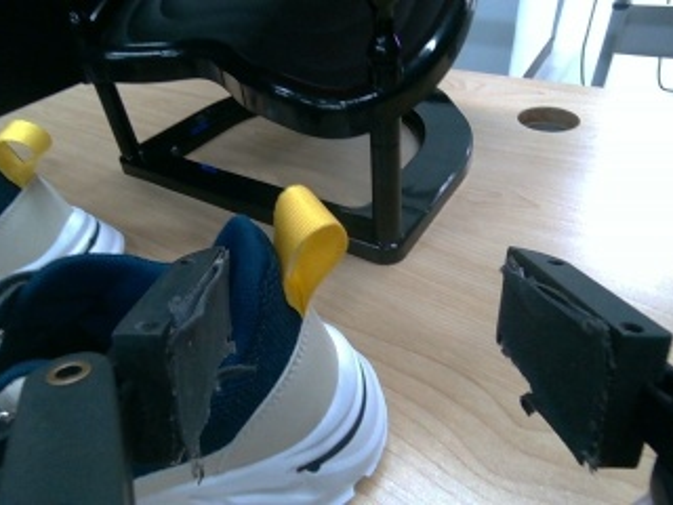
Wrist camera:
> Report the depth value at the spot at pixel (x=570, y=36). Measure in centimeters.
190.5
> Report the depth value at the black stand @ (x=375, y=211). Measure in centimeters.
26.3
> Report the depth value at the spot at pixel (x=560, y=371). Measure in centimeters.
8.1
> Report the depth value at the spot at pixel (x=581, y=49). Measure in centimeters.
177.4
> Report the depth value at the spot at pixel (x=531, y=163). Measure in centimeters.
34.9
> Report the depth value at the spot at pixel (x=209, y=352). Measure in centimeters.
8.6
